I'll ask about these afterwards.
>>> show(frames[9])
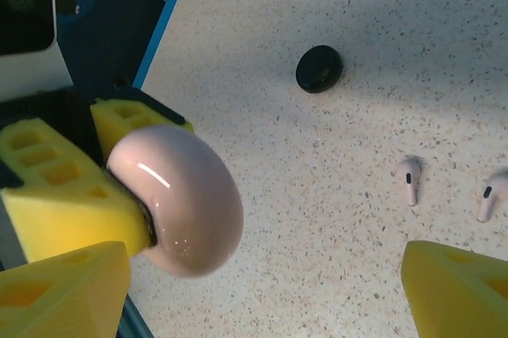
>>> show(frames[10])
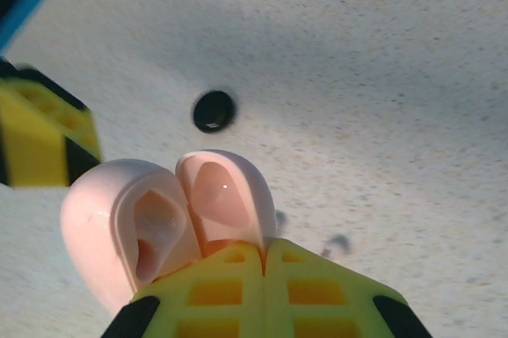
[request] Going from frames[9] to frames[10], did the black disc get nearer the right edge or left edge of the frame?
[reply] Left edge.
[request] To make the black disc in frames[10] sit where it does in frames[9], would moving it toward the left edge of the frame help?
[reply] No.
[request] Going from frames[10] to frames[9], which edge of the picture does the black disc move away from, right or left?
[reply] Left.
